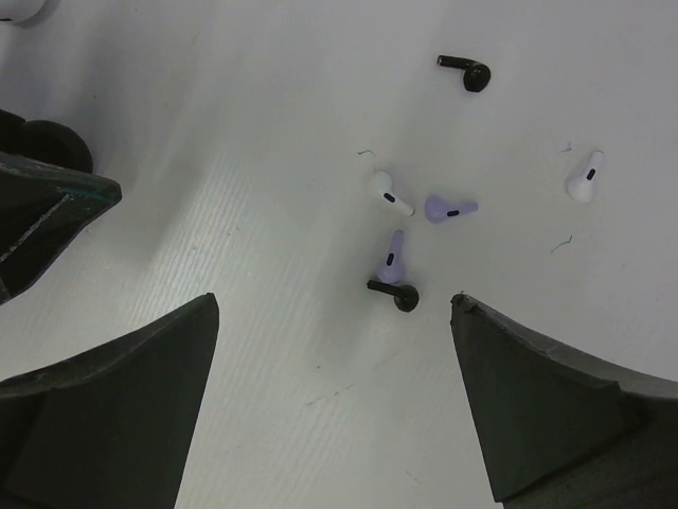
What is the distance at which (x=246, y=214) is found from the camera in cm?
25.4

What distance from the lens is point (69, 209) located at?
0.640 feet

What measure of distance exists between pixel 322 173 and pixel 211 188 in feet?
0.225

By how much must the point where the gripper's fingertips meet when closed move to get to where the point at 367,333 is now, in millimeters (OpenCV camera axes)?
(20, 32, 111)

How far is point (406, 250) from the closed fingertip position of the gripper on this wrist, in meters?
0.118

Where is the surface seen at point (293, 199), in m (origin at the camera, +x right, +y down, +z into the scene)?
(-0.028, -0.034, 0.254)

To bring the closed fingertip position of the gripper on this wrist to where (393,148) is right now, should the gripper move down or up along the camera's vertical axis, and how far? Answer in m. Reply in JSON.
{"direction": "up", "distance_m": 0.082}

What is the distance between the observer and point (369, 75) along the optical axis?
0.248m

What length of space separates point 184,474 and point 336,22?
0.299m

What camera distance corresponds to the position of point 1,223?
16.7 centimetres

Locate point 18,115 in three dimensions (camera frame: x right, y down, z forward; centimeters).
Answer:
(-19.3, -8.5, 24.6)

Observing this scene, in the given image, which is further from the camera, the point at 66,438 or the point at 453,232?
the point at 453,232

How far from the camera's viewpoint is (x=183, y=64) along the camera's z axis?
24.6 cm

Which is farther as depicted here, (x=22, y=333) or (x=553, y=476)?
(x=22, y=333)

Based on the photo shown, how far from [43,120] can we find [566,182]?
31.5 centimetres

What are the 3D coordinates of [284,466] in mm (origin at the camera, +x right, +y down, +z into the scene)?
(-35, 137, 267)

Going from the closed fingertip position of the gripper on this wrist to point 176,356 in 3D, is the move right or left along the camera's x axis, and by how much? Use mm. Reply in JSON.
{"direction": "left", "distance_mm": 42}

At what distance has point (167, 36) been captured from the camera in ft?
0.802

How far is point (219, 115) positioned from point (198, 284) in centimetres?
10.4

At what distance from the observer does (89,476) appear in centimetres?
7.3

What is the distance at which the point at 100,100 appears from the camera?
24.7 cm

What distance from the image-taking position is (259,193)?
25.3 centimetres

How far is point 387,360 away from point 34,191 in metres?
0.205

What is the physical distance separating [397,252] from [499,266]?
0.216ft

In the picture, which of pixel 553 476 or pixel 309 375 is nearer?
pixel 553 476
